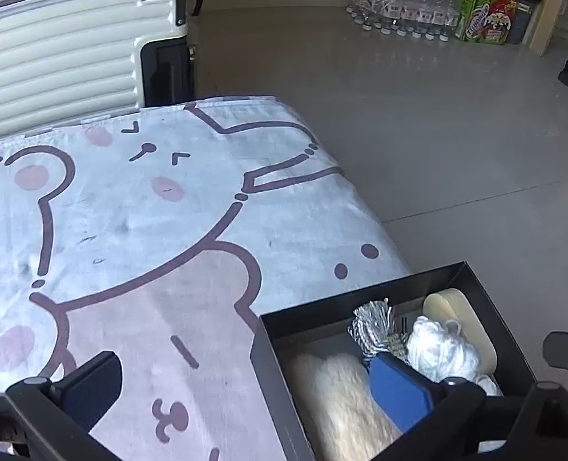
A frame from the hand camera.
Ranking the white ribbed suitcase at <19, 71> and the yarn ball at <441, 350> by distance from the camera, which comes out farther? -> white ribbed suitcase
distance camera the bed at <104, 242>
[cm] Number only. -> 39.5
How far is pixel <165, 457> from where the picture was taken? [cm] Number only. -> 27.3
The white ribbed suitcase at <19, 71> to the yarn ball at <441, 350>, how far? [cm] Number only. -> 54.5
For pixel <558, 260> and pixel <402, 290>, how much farther from the camera is the first? [cm] Number only. -> 36.7
